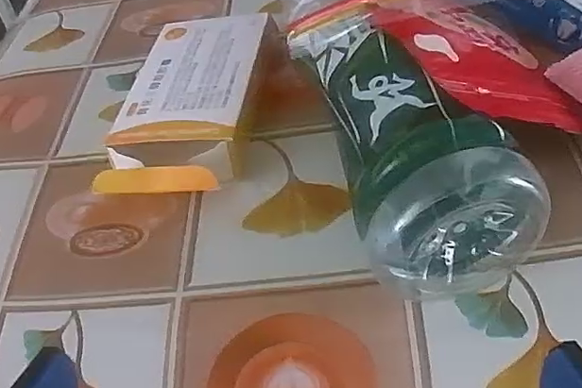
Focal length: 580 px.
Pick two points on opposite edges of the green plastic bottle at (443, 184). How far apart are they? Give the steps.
Actual size: about 11.3 cm
Edge pixels: (390, 36), (481, 290)
Size in the image = sqrt((481 - 390)^2 + (290 - 36)^2) = 270 px
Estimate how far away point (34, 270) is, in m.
0.271
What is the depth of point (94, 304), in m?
0.254
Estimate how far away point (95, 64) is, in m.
0.395
